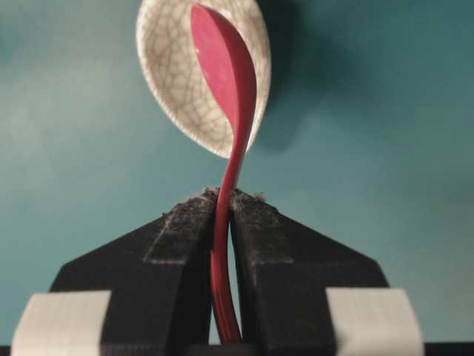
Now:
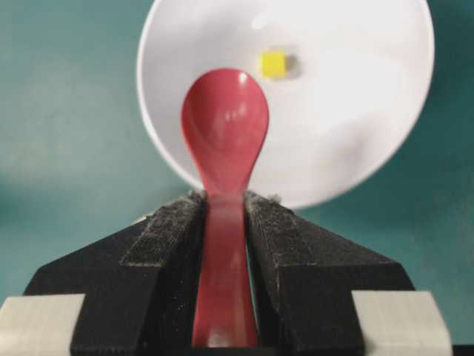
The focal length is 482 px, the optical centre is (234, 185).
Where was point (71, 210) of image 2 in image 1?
[54, 27]
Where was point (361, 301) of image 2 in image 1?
on the gripper
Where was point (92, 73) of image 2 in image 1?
out of view
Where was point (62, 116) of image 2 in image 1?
out of view
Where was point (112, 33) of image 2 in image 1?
out of view
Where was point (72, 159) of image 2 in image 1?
out of view
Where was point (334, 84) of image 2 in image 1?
out of view
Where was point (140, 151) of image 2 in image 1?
out of view
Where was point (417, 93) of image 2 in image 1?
out of view
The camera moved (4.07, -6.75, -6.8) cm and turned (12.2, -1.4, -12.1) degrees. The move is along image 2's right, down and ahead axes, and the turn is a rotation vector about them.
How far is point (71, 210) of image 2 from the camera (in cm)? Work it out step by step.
In image 1: (54, 27)
Lens distortion: small
Corrected for the turn = (54, 27) rotated by (-12.2, 1.4, 12.1) degrees = (100, 104)
Parallax in y = 104 - 210 = -106 px
Pixels from centre = 104 - 185 = -81 px
Depth = (focal length * move down - pixels from centre * move ahead) / parallax = (482 * (-6.75) - (-81) * (-6.8)) / (-106) = (-3253.5 - 550.8) / (-106) = -3804.3 / (-106) = 35.9 cm
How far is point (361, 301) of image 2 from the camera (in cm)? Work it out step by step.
In image 1: it moves with the camera, so can't triangulate
Depth ≈ 7.8 cm
